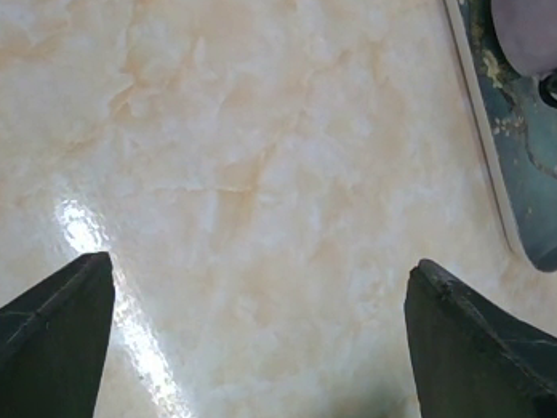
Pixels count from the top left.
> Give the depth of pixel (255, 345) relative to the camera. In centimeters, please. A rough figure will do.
42cm.
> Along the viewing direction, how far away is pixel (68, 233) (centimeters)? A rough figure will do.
35cm.
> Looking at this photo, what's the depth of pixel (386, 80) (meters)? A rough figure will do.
0.51m.
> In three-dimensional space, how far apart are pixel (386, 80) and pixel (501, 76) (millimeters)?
143mm.
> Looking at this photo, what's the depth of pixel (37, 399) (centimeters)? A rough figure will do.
10cm.
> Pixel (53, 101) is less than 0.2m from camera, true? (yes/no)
No.
